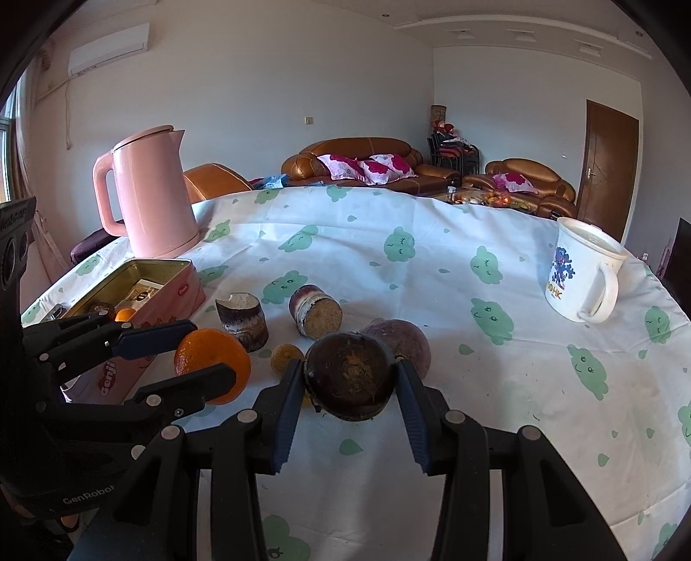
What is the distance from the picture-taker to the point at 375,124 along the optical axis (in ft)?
9.821

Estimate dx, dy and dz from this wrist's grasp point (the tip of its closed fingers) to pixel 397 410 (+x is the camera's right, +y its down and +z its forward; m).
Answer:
(0.031, 0.038, 0.032)

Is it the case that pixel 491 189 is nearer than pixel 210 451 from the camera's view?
No

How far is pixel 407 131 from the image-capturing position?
3380mm

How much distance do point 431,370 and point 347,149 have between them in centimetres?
295.0

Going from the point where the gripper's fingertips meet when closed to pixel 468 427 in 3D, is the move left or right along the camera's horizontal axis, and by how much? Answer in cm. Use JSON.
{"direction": "right", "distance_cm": 3.7}

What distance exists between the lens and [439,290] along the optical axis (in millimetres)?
272

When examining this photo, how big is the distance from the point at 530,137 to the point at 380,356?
14.044ft

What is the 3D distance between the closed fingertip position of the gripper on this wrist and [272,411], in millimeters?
54

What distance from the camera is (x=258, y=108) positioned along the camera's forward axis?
2.032 metres

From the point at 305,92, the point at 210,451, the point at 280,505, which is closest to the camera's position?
the point at 210,451

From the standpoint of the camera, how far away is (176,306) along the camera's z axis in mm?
227

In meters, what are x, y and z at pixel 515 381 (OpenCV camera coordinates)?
(0.129, 0.066, 0.170)

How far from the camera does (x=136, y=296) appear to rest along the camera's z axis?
27.8cm

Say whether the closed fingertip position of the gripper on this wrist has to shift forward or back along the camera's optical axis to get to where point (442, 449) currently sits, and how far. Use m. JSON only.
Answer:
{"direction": "back", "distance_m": 0.063}

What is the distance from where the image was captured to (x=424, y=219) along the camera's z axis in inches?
14.03

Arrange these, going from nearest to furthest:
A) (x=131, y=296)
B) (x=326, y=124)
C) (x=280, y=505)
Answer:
(x=280, y=505), (x=131, y=296), (x=326, y=124)

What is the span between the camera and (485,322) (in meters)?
0.226

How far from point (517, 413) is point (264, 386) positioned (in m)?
0.184

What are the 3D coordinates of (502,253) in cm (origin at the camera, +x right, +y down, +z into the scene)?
(20.9, -6.0, 31.3)

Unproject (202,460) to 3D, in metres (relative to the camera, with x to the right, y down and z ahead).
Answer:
(-0.045, 0.050, 0.061)

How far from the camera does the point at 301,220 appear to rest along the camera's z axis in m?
0.404

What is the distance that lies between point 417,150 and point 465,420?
4415 mm

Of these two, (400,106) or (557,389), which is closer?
(557,389)

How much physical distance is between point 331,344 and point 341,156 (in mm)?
2755

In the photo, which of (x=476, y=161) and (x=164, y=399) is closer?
(x=164, y=399)

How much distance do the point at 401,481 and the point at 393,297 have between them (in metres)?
0.176
